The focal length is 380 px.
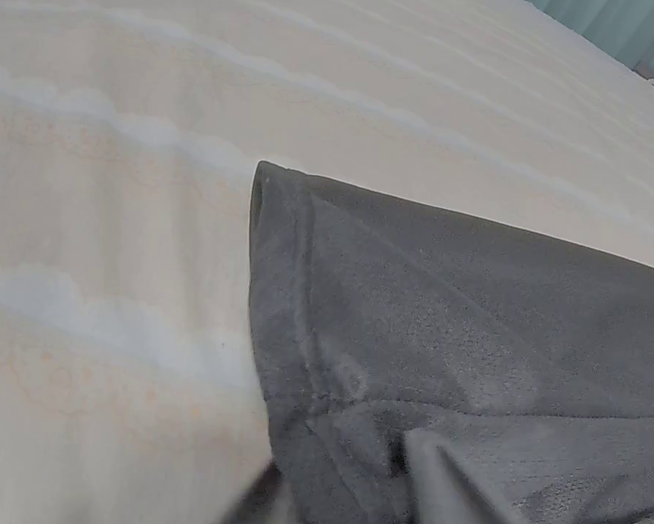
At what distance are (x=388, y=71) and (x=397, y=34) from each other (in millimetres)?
81

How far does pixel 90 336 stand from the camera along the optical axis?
0.300 ft

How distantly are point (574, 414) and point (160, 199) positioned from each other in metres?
0.153

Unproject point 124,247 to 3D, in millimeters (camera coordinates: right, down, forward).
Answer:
(-62, -4, 109)

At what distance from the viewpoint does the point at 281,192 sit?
0.372ft

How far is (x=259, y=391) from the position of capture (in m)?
0.096

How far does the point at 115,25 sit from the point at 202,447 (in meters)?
0.210

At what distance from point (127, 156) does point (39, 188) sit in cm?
3.3

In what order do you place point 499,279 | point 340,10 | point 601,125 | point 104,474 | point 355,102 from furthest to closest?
point 601,125 > point 340,10 > point 355,102 > point 499,279 > point 104,474

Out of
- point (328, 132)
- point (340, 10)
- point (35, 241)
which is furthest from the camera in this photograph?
point (340, 10)

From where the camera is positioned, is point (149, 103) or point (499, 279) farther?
point (149, 103)

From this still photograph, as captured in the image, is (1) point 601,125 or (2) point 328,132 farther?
(1) point 601,125

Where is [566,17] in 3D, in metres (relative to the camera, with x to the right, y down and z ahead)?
(0.949, -0.990, 1.167)

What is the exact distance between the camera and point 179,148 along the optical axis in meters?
0.138

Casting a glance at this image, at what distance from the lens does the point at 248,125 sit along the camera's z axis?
15.7 cm

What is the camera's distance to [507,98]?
27.6 cm

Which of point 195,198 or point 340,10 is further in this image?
point 340,10

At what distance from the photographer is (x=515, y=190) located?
193 mm

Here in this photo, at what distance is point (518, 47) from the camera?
0.416 meters

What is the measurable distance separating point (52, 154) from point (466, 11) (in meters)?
0.536

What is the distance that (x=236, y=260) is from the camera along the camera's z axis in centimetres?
11.8

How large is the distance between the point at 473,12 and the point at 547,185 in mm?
395

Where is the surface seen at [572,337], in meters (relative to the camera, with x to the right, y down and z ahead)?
(0.088, 0.028, 0.118)
